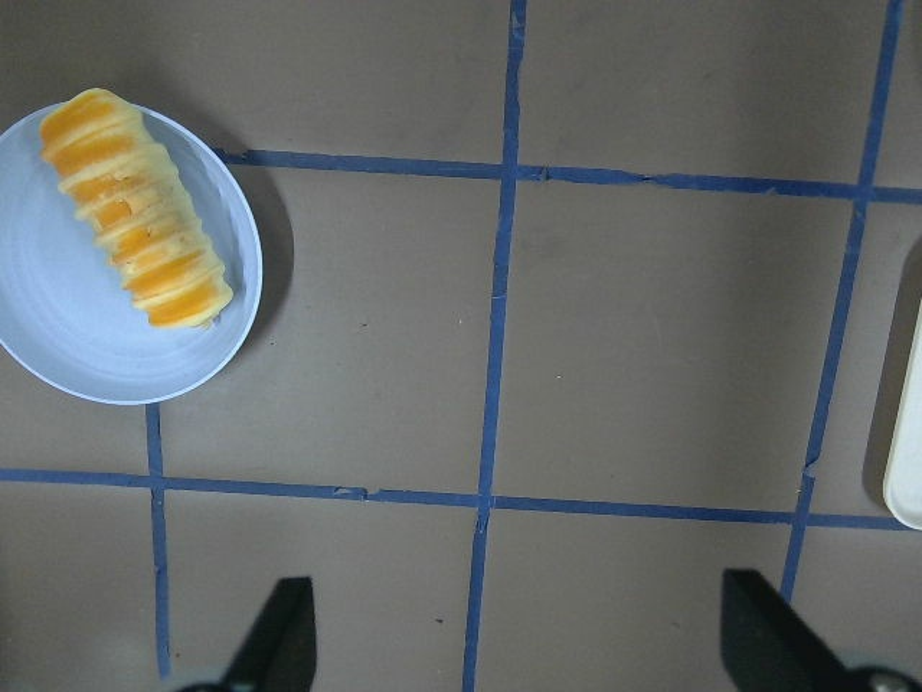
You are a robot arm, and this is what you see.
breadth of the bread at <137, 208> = 62 mm
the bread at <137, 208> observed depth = 402 mm
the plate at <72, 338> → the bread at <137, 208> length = 129 mm
